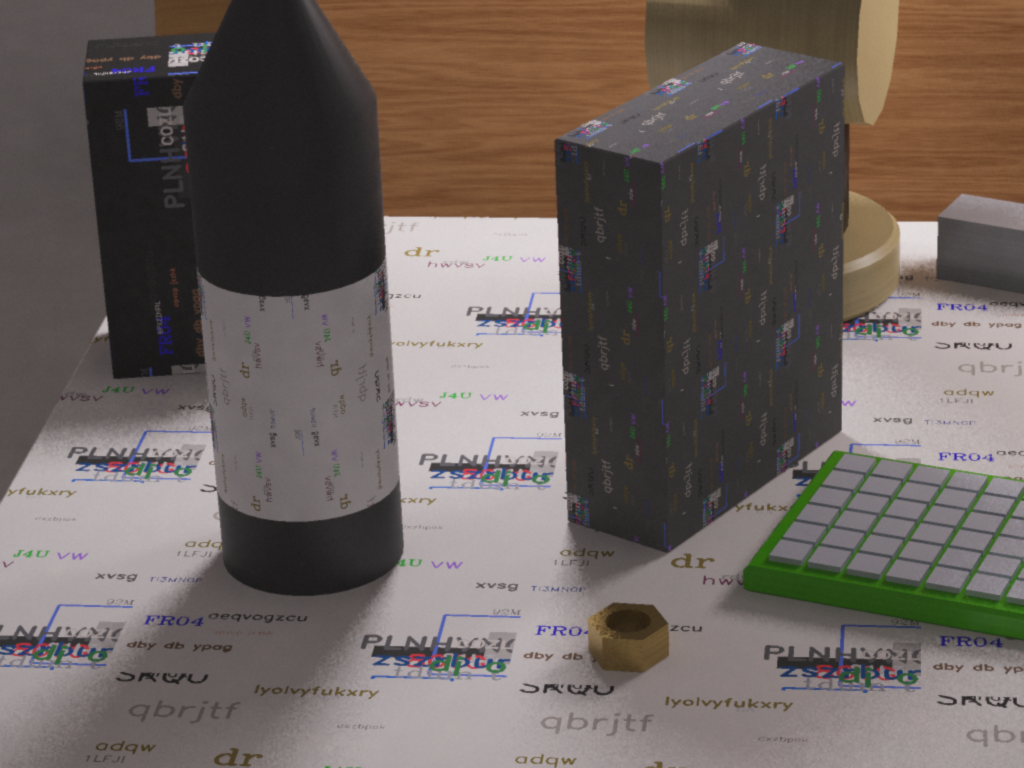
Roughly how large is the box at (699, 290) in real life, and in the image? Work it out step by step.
Physical span ~ 22.6 cm
Edges: (699, 65), (699, 530)
Span in the image = 530 - 65 = 465 px
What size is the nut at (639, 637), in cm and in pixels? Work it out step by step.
Physical span ~ 3.6 cm
Edges: (588, 637), (668, 637)
Span in the image = 668 - 588 = 80 px
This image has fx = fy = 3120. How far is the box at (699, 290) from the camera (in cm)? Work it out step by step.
Distance from the camera = focal length * physical span / span in the image = 3120 * 22.6 / 465 = 151.6 cm
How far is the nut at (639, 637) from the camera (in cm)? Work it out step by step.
Distance from the camera = focal length * physical span / span in the image = 3120 * 3.6 / 80 = 140.4 cm
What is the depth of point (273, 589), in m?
1.477
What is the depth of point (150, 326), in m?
1.687
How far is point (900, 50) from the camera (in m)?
2.138
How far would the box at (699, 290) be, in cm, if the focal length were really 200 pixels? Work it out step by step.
Distance from the camera = focal length * physical span / span in the image = 200 * 22.6 / 465 = 9.7 cm
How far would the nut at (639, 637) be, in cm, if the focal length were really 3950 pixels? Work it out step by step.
Distance from the camera = focal length * physical span / span in the image = 3950 * 3.6 / 80 = 177.8 cm
